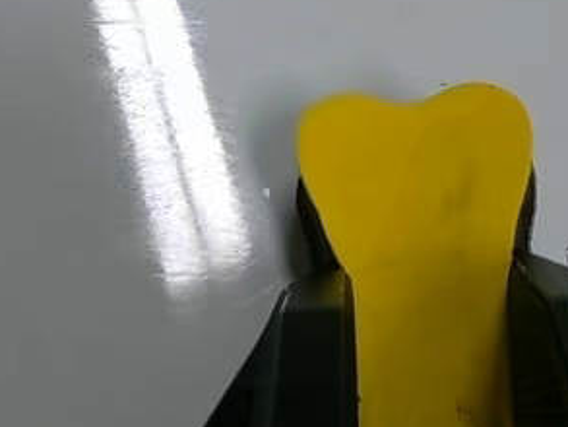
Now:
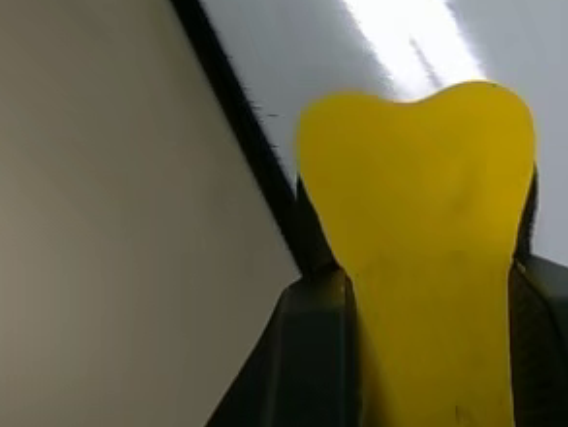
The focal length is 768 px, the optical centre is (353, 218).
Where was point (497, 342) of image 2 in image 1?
moved
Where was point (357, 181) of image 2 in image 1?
moved
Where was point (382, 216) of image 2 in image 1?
moved
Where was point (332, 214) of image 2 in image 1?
moved
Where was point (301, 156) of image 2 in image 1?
moved
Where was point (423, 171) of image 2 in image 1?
moved
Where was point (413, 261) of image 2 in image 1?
moved
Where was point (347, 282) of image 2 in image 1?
on the gripper
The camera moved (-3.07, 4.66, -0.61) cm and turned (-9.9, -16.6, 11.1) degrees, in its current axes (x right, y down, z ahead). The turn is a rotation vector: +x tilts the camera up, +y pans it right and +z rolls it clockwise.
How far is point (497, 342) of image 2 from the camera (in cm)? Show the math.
Same point in image 1: it moved, so can't triangulate
Depth ≈ 9.2 cm
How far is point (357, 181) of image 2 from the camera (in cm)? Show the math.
Same point in image 1: it moved, so can't triangulate
Depth ≈ 9.8 cm
